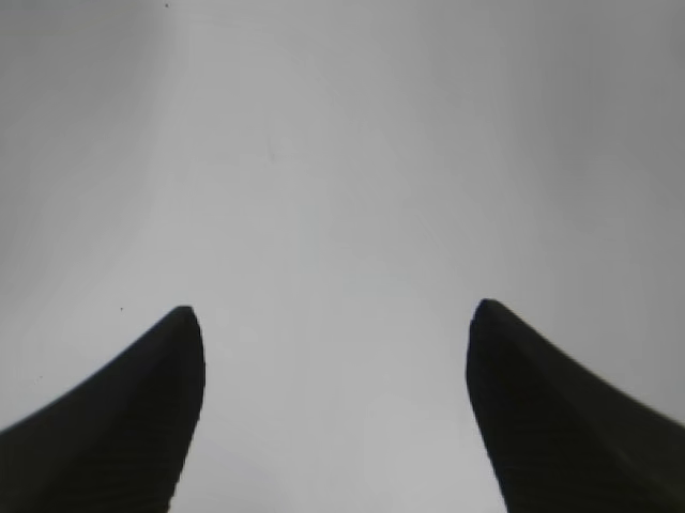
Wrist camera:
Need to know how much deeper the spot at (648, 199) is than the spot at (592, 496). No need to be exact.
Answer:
23 centimetres
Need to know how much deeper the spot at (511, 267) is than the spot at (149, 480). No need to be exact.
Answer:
20 centimetres
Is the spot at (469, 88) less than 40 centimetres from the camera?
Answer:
yes
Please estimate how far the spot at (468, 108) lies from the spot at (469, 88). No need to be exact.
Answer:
1 centimetre
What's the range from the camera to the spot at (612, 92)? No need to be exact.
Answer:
29 centimetres
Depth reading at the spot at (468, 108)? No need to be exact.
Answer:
28 centimetres
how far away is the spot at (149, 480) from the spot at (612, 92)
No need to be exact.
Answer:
29 centimetres
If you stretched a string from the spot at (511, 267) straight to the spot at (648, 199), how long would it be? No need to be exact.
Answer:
9 centimetres
